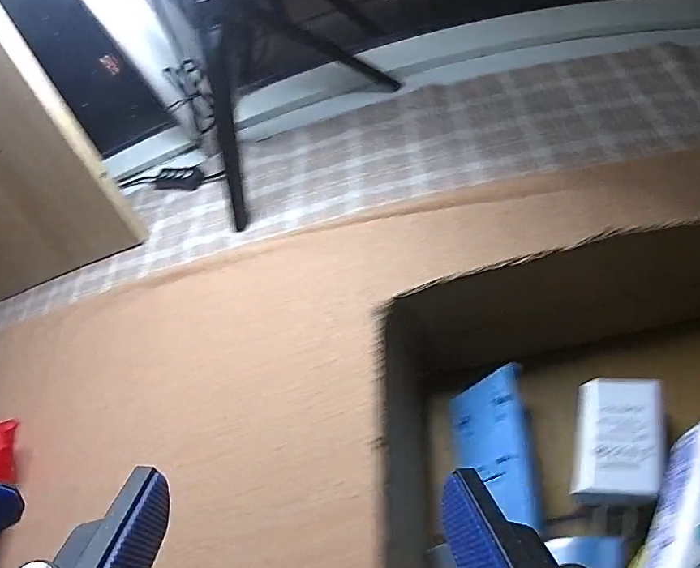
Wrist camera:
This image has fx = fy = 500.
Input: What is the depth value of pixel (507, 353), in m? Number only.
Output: 0.225
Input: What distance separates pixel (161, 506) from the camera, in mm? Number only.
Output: 97
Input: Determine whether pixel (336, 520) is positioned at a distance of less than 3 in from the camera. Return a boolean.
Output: false
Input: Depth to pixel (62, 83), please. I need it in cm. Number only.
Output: 45.4
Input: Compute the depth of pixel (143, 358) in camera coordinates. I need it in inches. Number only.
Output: 13.3
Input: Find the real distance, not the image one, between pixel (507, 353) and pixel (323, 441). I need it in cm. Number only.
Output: 10.3
